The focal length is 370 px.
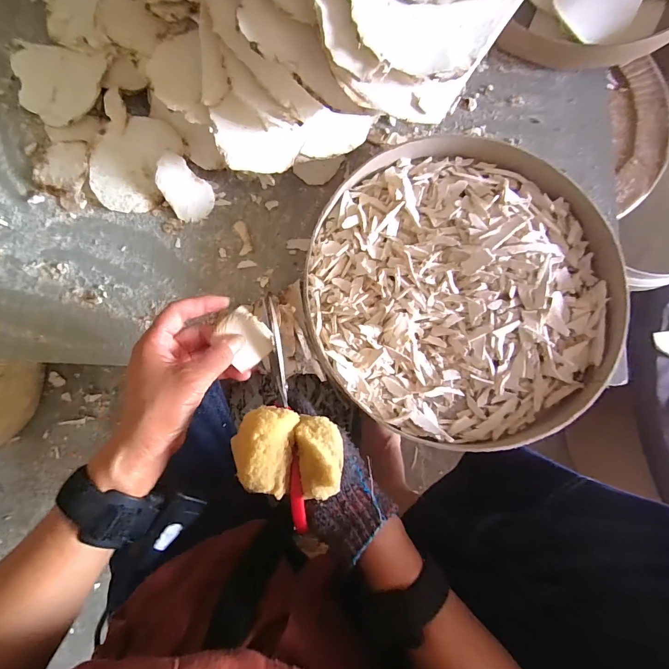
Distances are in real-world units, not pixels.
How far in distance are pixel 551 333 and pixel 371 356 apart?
7.06 inches

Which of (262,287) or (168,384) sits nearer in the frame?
(168,384)

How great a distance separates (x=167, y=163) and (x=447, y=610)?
0.452 metres

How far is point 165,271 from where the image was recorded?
1.245 ft

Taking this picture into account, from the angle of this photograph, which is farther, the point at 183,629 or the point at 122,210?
the point at 122,210

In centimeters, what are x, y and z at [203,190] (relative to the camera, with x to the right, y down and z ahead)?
(-13.8, -15.1, 38.0)

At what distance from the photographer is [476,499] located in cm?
41.2

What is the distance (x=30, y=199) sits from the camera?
369 millimetres

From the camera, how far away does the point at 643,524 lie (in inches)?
11.77

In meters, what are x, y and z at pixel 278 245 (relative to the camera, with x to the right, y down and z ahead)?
(-0.062, -0.096, 0.397)

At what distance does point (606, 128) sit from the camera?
45.8 centimetres

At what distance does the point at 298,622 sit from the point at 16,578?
19.4 centimetres

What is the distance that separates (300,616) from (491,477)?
247 mm

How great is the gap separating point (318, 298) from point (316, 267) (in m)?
0.034

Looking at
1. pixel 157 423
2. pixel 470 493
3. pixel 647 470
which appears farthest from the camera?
pixel 647 470

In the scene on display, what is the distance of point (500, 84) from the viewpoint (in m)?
0.447

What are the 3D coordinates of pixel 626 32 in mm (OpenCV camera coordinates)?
(303, -316, 413)

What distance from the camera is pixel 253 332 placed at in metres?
0.315

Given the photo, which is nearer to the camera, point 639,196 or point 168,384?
point 168,384

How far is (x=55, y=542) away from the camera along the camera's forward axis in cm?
22.7

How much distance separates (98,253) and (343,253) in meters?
0.255

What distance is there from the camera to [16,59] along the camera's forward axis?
365mm

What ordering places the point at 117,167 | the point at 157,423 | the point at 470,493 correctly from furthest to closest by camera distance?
1. the point at 470,493
2. the point at 117,167
3. the point at 157,423
